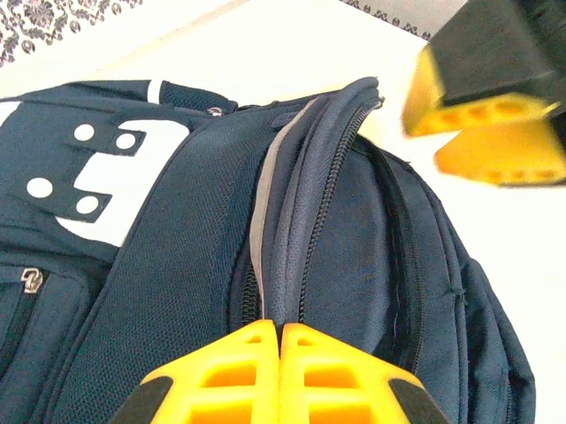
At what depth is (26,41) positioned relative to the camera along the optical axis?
389mm

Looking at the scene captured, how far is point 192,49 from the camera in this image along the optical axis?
0.48 meters

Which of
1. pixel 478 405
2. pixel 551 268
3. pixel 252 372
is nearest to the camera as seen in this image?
pixel 252 372

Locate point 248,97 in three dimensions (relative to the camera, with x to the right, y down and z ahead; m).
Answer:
(-0.036, -0.145, 0.428)

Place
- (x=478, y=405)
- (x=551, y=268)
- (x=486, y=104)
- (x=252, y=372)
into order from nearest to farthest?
(x=252, y=372)
(x=486, y=104)
(x=478, y=405)
(x=551, y=268)

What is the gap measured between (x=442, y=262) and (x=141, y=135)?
0.761 feet

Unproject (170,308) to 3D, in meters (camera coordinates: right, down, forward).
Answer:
(-0.051, 0.045, 0.166)

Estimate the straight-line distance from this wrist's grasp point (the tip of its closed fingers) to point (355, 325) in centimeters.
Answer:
12.6

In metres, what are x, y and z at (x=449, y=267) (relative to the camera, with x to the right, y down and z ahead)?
(0.115, 0.035, 0.230)

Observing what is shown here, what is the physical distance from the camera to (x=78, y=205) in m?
0.23

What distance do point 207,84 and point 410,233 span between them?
326mm

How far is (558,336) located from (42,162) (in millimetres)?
424

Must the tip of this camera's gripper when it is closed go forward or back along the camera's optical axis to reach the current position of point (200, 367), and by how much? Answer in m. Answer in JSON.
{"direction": "back", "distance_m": 0.025}

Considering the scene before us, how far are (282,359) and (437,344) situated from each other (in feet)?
0.55

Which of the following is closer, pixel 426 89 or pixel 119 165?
pixel 426 89

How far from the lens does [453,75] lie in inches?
5.58

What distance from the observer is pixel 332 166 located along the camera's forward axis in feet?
0.41

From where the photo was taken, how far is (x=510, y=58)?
0.12 metres

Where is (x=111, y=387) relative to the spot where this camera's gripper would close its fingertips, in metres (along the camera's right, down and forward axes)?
(-0.070, 0.038, 0.051)

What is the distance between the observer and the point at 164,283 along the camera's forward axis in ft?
0.57

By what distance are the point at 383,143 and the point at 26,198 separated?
0.34 meters

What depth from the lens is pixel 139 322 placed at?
162mm

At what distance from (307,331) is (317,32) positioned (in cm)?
52.8

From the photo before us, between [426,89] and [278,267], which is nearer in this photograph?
[278,267]

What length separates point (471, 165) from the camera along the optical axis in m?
0.19

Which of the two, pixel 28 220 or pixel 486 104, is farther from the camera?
pixel 28 220

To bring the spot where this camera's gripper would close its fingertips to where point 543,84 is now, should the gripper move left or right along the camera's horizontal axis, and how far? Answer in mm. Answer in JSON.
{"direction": "right", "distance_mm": 91}
